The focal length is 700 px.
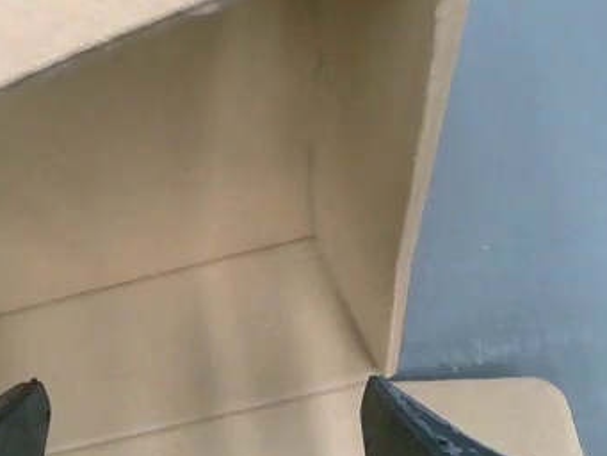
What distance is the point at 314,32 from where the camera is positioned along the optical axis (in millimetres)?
164

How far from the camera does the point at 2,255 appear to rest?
0.731 ft

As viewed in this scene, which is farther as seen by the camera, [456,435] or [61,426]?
[61,426]

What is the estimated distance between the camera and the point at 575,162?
27.5cm

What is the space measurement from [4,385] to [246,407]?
0.315ft

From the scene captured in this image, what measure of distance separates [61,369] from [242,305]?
0.07 metres

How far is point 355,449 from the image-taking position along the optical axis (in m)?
0.25

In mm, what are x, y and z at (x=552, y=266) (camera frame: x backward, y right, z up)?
(-266, 90, -15)

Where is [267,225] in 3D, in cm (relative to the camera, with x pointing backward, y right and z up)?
(-25.1, -1.3, 0.1)

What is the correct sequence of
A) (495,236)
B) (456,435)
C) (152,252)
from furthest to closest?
(495,236) > (152,252) > (456,435)

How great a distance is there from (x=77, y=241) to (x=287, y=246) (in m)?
0.08

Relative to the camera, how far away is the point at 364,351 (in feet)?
0.85

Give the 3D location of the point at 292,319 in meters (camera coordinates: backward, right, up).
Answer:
(-0.262, -0.004, -0.035)

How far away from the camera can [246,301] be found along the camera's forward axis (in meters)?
0.26

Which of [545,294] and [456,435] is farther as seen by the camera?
[545,294]

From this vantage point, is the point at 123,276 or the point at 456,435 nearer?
the point at 456,435

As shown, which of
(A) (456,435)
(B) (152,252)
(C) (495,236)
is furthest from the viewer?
(C) (495,236)

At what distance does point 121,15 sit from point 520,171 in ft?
0.69

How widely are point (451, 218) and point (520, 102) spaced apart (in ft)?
0.17

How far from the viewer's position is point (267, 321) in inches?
10.33

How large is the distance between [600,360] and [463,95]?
0.11 meters

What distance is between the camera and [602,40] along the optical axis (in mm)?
287

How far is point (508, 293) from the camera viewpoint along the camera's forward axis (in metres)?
0.26
